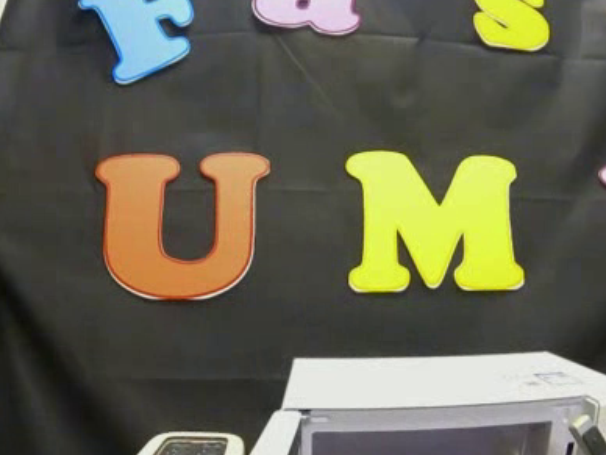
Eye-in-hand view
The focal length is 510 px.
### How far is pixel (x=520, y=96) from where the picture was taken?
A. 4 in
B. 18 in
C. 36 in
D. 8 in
C

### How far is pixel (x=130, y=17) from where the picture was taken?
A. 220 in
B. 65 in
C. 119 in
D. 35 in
D

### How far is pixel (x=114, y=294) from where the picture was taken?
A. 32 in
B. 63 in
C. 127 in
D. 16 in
A

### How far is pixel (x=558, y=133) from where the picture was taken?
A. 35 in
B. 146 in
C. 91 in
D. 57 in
A

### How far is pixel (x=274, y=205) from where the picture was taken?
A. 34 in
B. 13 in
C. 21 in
A

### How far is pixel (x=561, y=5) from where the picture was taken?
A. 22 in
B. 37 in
B

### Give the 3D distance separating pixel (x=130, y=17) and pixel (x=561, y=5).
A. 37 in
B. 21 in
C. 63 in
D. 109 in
A

